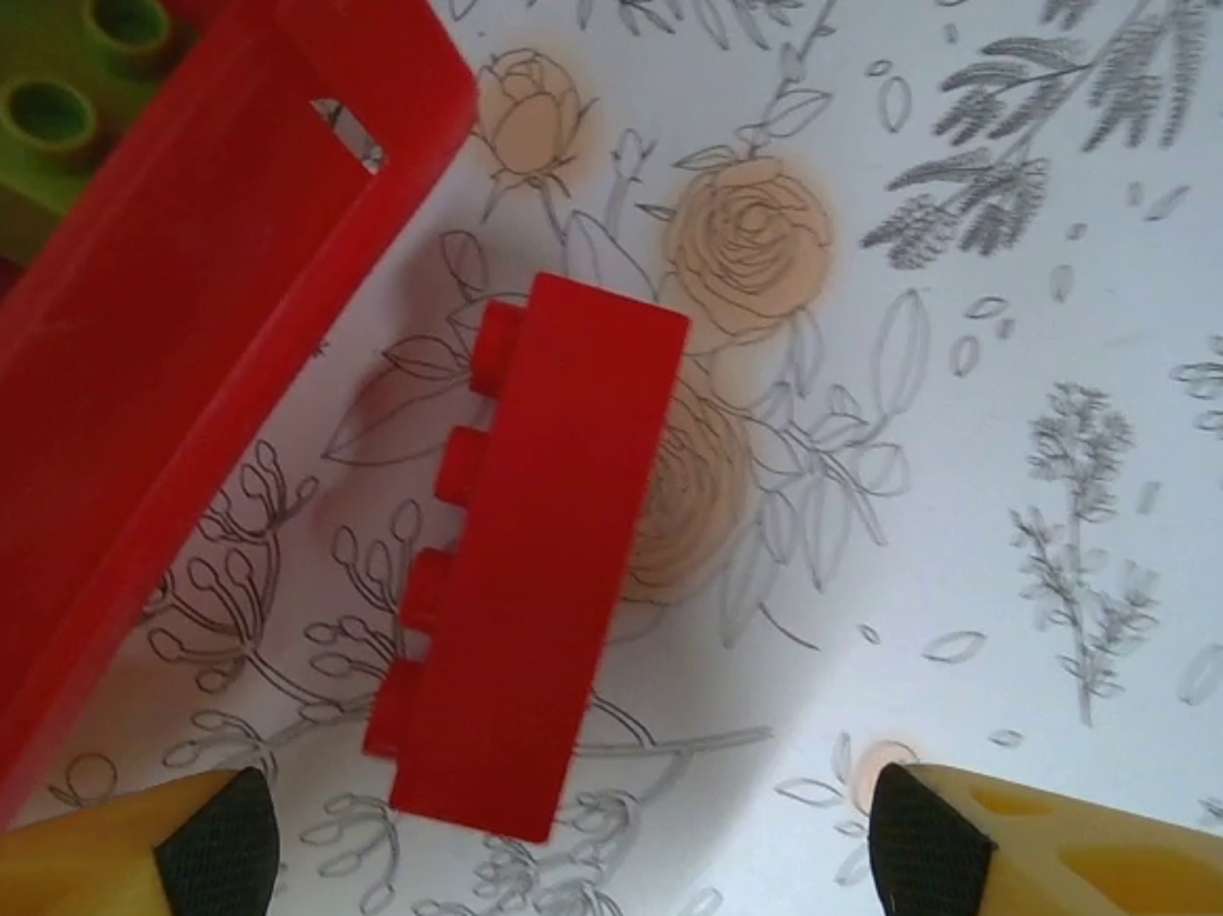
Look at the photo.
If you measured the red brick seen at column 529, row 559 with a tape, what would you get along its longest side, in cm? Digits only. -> 6.3
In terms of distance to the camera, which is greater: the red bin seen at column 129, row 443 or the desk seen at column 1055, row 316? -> desk
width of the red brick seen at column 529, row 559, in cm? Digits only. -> 2.0
